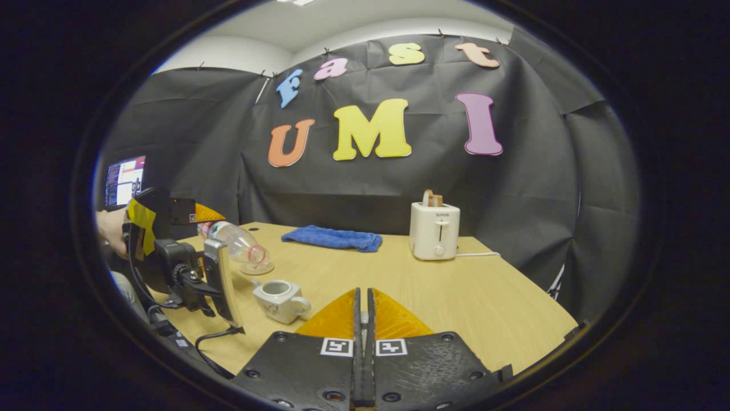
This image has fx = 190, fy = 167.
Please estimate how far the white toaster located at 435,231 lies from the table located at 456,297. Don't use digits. twenty-one centimetres
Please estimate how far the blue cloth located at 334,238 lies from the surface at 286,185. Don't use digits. forty-five centimetres
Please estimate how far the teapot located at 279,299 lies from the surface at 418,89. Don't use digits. ninety-one centimetres
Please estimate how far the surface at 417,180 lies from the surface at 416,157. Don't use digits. ten centimetres
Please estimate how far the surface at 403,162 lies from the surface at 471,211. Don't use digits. thirty-four centimetres
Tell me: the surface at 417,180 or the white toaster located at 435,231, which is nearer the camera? the white toaster located at 435,231
